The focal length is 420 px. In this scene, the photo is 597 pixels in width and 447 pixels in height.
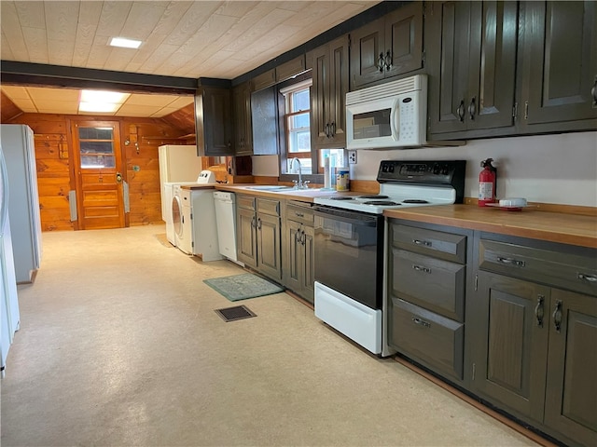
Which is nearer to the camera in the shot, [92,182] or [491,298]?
[491,298]

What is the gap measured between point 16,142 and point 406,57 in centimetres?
385

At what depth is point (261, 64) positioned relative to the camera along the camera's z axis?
447 cm

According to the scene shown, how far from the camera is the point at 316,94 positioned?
11.5 feet

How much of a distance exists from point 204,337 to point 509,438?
1.89 metres

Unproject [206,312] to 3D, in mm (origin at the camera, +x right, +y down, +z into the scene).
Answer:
(-735, 713, 3369)

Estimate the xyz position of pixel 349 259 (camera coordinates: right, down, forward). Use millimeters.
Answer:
(319, 225, 2639)

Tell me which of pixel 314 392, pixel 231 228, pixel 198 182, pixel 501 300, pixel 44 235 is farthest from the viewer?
pixel 44 235

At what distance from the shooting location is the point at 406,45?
2.56 m

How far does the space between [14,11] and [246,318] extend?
103 inches

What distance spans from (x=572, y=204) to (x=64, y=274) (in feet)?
15.5

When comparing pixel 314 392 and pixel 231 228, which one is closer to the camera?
pixel 314 392

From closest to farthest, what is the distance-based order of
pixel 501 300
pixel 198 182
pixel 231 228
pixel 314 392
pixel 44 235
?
pixel 501 300, pixel 314 392, pixel 231 228, pixel 198 182, pixel 44 235

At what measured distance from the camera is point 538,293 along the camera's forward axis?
63.5 inches

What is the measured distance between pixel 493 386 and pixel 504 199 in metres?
0.94

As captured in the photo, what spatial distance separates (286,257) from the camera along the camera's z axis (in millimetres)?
3660

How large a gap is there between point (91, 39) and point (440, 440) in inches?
146

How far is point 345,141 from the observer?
3.21 m

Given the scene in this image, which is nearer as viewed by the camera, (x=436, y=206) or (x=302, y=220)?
(x=436, y=206)

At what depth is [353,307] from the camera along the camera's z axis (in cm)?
265

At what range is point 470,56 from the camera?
2172 millimetres

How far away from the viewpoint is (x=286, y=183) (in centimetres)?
483

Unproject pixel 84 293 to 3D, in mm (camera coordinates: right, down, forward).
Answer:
(-1994, 656, 3922)
